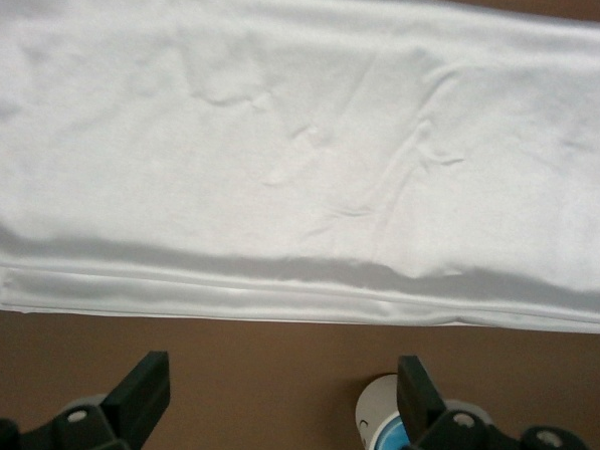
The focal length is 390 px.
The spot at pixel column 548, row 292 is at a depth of 42.7 centimeters.
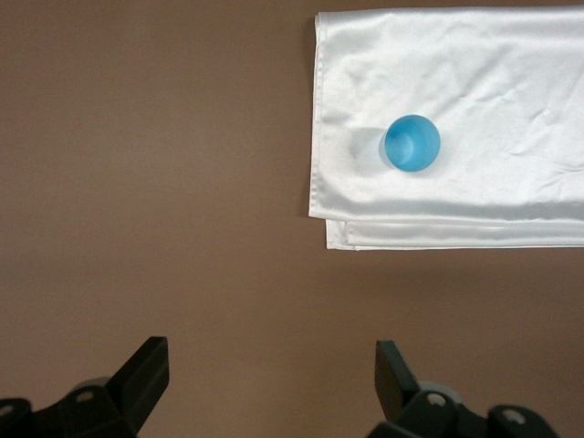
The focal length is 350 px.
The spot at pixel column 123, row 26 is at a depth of 54.1 centimeters.
